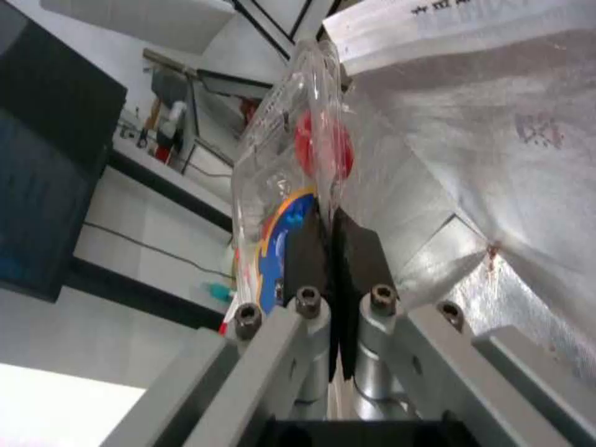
Operator: How far is the point at 304,274 to the point at 92,114 (mm)? Roughly is fine.
Robot: 1127
Operator: What is the true 3D distance from the point at 217,141 to the point at 165,105 (mm)? Roughly is fine.
Robot: 616
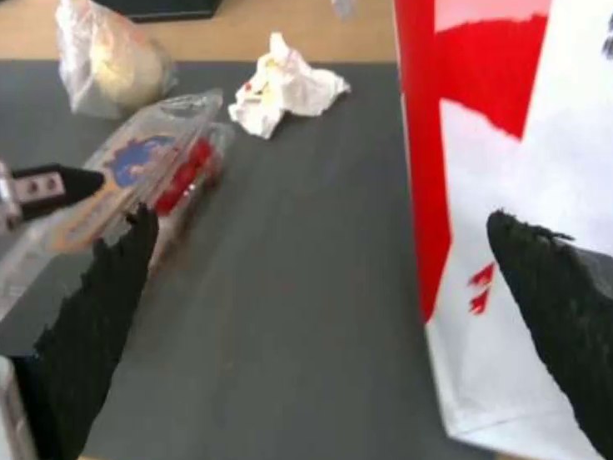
Operator: How far is the point at 560,42 to the point at 255,19 (mm)? Roughly is fine.
Robot: 560
Operator: What is the true 3D distance from the point at 412,387 to the point at 542,217 (mm)? Roughly is fine.
Robot: 121
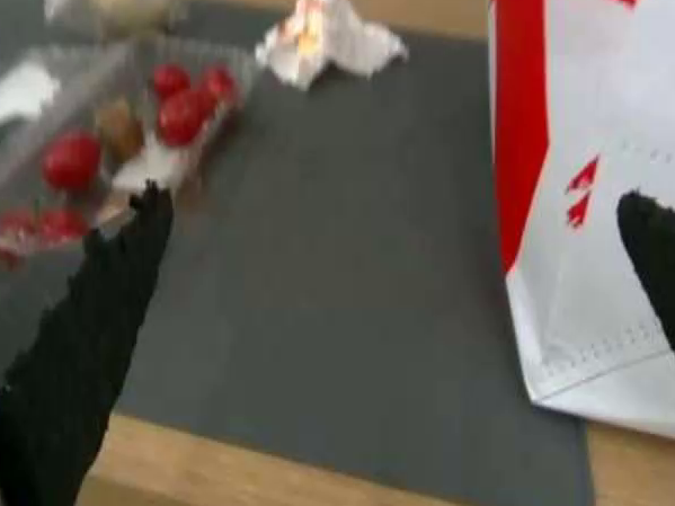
Operator: How far is the point at 283,206 to the point at 347,70 (mm)? Roughly is fine.
Robot: 168
Operator: What is the true 3D distance from the point at 228,418 to the point at 393,89 (mm)? Roughly is fine.
Robot: 280
